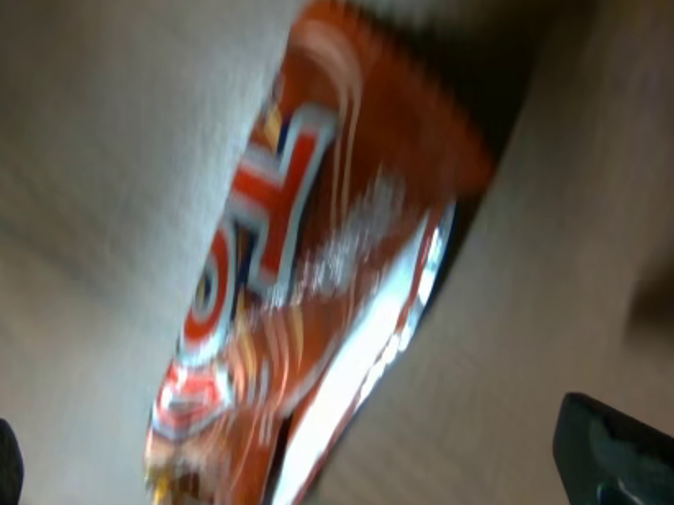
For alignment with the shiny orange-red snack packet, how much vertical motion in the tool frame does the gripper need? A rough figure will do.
0.05m up
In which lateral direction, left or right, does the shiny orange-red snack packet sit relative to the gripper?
right
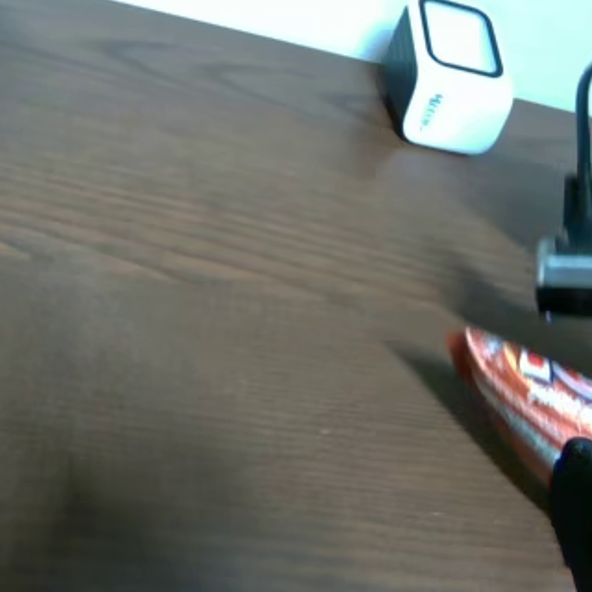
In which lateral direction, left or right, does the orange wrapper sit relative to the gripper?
right
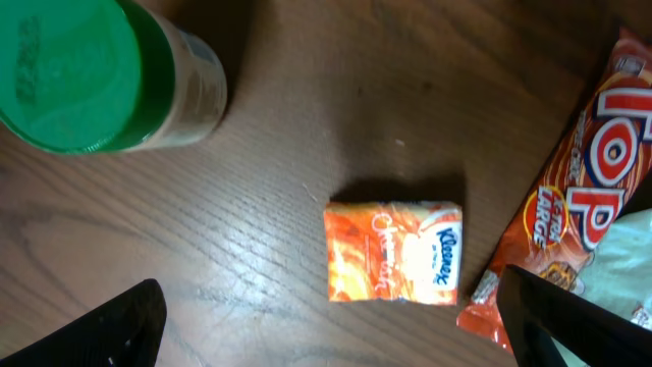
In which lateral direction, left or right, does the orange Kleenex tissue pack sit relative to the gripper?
right
